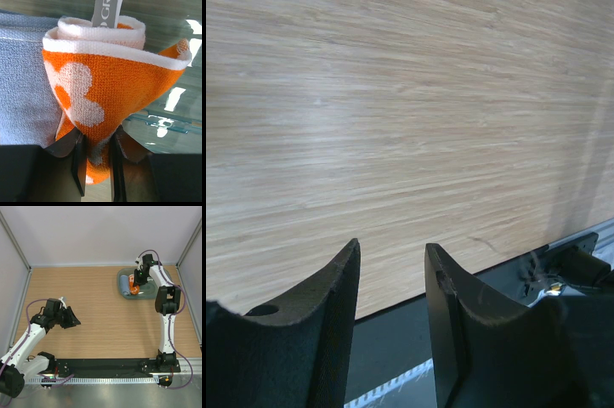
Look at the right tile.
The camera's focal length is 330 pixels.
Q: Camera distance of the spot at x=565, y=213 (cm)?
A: It's 51.8 centimeters away.
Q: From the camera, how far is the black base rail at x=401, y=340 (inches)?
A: About 14.9 inches from the camera.
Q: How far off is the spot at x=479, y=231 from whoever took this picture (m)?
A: Somewhere near 0.395 meters.
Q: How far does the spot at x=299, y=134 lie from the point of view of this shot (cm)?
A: Estimated at 22.2 centimeters.
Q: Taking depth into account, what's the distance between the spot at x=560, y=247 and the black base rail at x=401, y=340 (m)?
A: Around 0.309 meters.
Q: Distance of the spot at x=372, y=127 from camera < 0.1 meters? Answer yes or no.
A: No
